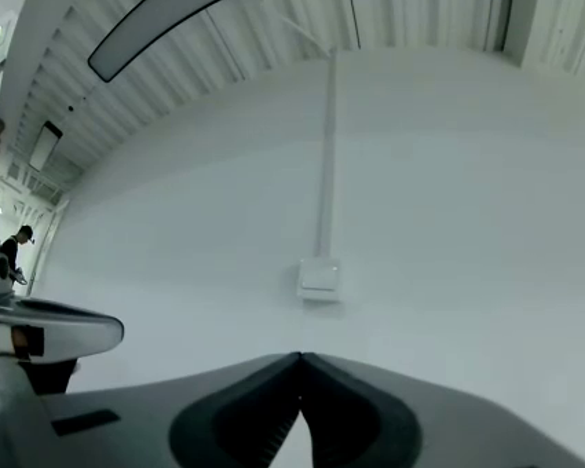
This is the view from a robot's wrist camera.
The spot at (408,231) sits 16.2 in from the camera.
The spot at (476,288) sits 12.3 in from the camera.
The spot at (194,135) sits 38.1 in from the camera.
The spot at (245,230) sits 22.2 in from the camera.
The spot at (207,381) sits 2.5 in from the camera.
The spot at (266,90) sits 37.2 in from the camera.
